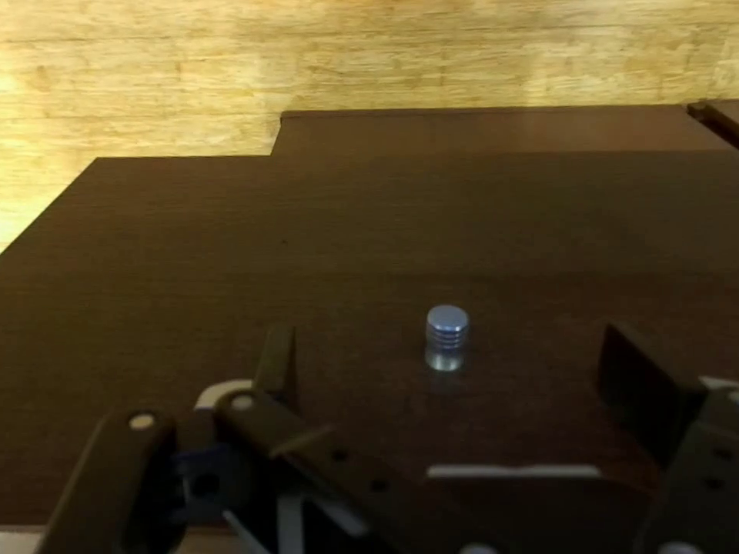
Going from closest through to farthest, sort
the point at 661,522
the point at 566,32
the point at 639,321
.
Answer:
the point at 661,522 → the point at 639,321 → the point at 566,32

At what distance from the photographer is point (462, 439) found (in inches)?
5.90

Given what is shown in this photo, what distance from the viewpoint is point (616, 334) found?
0.156 metres

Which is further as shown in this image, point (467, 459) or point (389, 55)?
point (389, 55)

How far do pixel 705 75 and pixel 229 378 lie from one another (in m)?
1.114

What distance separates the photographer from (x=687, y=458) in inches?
3.69

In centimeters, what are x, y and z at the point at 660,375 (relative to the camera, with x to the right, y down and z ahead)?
(6.7, 2.3, 13.3)

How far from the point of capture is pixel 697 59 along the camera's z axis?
0.997 metres

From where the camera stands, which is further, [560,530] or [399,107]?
[399,107]

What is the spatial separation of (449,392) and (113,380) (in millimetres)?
101

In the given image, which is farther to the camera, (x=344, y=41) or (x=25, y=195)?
(x=25, y=195)

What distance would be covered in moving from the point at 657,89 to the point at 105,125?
1.007m

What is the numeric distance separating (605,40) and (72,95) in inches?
37.14

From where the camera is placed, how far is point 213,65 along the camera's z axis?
3.236ft

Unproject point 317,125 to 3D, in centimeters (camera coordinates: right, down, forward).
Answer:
(-9.0, -26.2, 97.0)

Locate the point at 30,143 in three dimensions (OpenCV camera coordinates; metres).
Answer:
(-0.656, -0.259, 1.063)

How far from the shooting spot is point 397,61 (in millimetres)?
989

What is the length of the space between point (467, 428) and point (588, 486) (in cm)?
5.9

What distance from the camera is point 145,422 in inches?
4.12

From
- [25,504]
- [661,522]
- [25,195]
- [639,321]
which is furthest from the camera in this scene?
[25,195]

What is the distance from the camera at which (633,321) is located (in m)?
0.193

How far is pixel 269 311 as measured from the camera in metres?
0.197

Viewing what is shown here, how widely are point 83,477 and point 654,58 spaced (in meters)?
1.125
